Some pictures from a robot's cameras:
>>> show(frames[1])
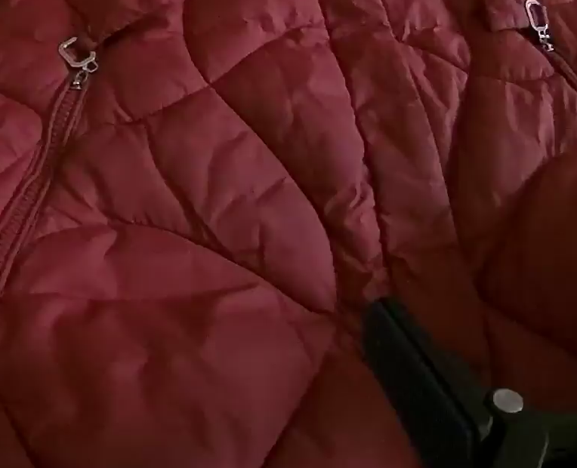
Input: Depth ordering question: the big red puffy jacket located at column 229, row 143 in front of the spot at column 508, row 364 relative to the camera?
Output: No
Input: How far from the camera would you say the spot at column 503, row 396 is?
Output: Around 7.9 cm
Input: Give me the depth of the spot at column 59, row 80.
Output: Around 22.4 cm
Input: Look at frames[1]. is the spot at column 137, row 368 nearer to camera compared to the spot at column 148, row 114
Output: Yes
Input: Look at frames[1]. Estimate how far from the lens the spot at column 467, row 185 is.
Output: Around 23.1 cm
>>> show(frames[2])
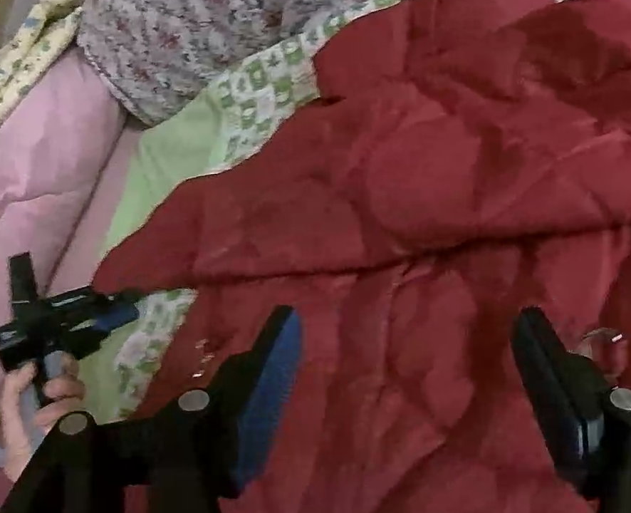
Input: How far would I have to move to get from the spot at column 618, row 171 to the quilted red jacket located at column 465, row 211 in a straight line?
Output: Around 8.4 cm
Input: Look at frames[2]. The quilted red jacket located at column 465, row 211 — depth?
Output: Around 22.0 cm
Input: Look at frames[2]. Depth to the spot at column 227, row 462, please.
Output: Around 7.3 cm
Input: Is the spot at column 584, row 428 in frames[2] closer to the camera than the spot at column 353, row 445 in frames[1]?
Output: Yes
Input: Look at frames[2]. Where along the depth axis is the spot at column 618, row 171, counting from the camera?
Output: Around 17.1 cm
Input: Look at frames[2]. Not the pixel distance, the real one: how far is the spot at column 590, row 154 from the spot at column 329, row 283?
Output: Around 18.6 cm
